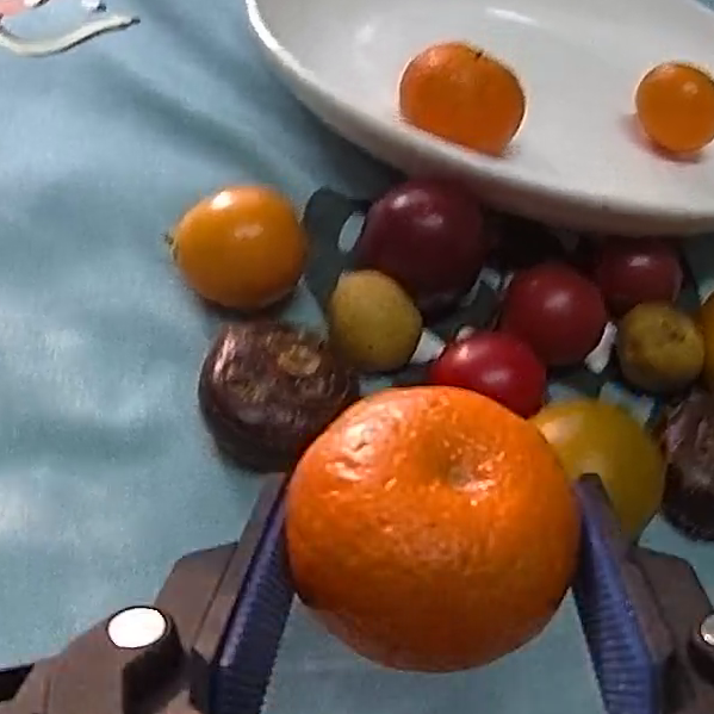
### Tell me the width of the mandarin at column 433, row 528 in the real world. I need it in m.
0.043 meters.

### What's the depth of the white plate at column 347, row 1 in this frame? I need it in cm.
32.8 centimeters.

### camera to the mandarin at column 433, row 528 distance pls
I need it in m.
0.094 meters.

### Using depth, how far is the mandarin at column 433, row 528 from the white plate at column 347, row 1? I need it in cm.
29.4 centimeters.

